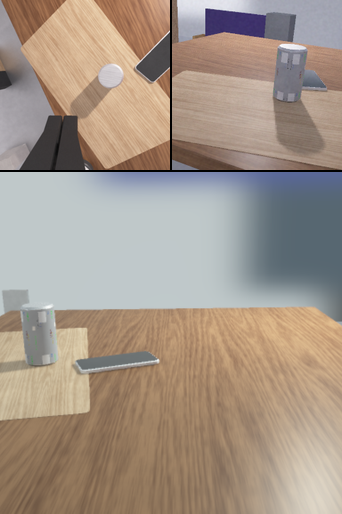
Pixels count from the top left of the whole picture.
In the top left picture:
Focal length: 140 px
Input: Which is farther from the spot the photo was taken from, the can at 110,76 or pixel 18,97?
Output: Pixel 18,97.
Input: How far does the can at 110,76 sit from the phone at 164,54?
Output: 19.7 centimetres.
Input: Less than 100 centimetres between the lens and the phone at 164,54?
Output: Yes.
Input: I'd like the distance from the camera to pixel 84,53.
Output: 50.0 centimetres.
